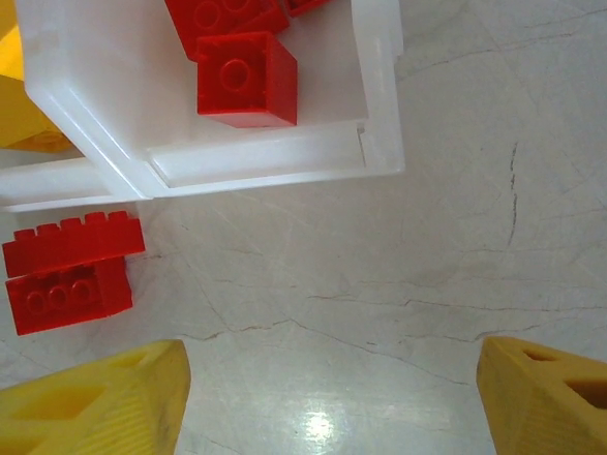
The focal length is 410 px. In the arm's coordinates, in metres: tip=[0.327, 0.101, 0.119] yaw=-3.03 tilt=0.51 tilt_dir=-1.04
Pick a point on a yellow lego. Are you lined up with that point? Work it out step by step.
Yellow lego: at (21, 114)
Where the gripper would land: (380, 281)
Offset right in the image ≈ -0.176 m
Offset up in the image ≈ 0.084 m
Image right, in the arm's axes = (cos(yaw), sin(yaw)) = (cos(-3.03), sin(-3.03)) = (-0.994, -0.111)
Image up, in the arm's axes = (-sin(yaw), cos(yaw)) = (0.111, -0.994)
Move = offset right × image right + offset up × image up = -0.176 × (-0.994, -0.111) + 0.084 × (0.111, -0.994) = (0.184, -0.064) m
New position = tip + move = (0.327, 0.101) + (0.184, -0.064) = (0.511, 0.037) m
Distance to move = √(0.184² + (-0.064)²) = 0.195 m
Lined up (within 0.02 m)? 0.195 ≥ 0.02, so no
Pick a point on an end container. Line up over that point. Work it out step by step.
End container: at (376, 84)
Where the gripper would land: (380, 281)
Offset right in the image ≈ 0.006 m
Offset up in the image ≈ 0.076 m
Image right, in the arm's axes = (cos(yaw), sin(yaw)) = (cos(-3.03), sin(-3.03)) = (-0.994, -0.111)
Image up, in the arm's axes = (-sin(yaw), cos(yaw)) = (0.111, -0.994)
Move = offset right × image right + offset up × image up = 0.006 × (-0.994, -0.111) + 0.076 × (0.111, -0.994) = (0.002, -0.076) m
New position = tip + move = (0.327, 0.101) + (0.002, -0.076) = (0.329, 0.025) m
Distance to move = √(0.002² + (-0.076)²) = 0.076 m
Already lined up (within 0.02 m)? 0.076 ≥ 0.02, so no
